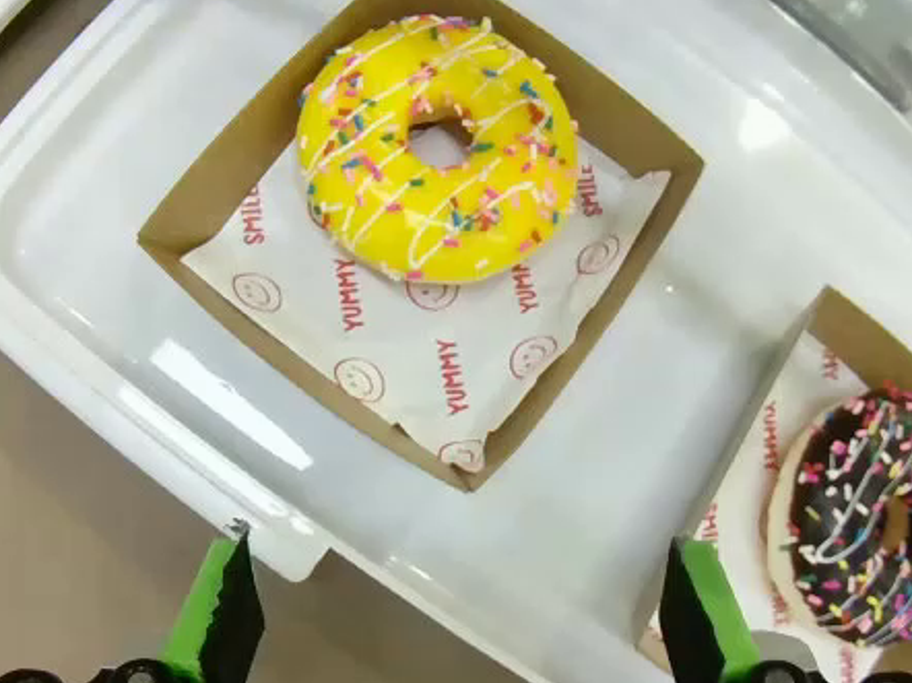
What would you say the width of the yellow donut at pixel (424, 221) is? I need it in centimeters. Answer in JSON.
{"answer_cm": 9.0}

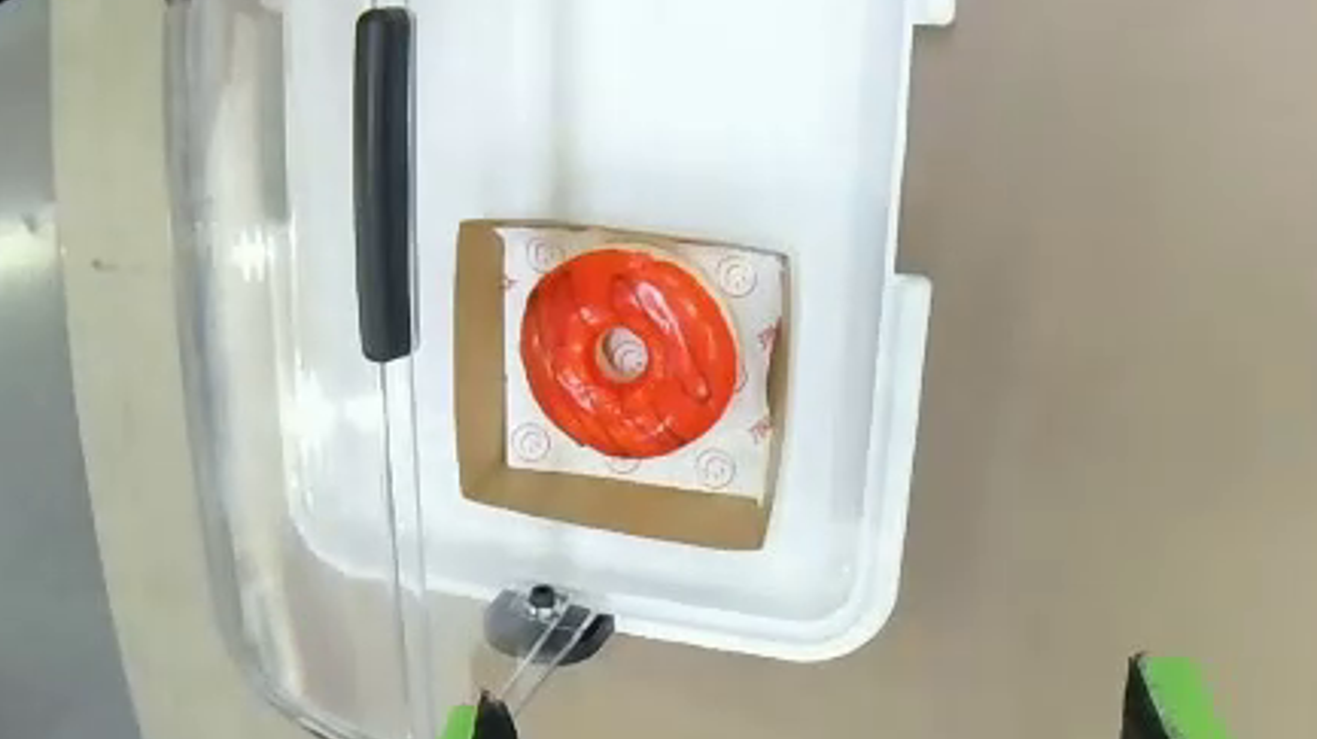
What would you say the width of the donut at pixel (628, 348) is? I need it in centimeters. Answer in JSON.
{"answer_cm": 9.2}

